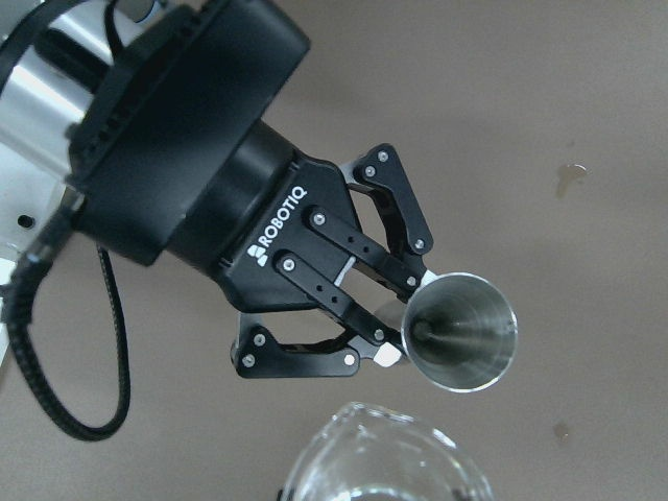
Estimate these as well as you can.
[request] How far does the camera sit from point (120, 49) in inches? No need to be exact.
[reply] It's 7 in away.
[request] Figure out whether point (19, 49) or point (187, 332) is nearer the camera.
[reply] I'd say point (19, 49).
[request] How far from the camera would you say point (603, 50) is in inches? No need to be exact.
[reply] That's 17 in.
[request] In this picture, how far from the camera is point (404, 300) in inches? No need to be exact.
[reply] About 9 in.
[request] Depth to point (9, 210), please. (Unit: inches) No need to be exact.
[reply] Roughly 16 in from the viewpoint.
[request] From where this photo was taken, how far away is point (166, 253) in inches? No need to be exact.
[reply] Approximately 16 in.
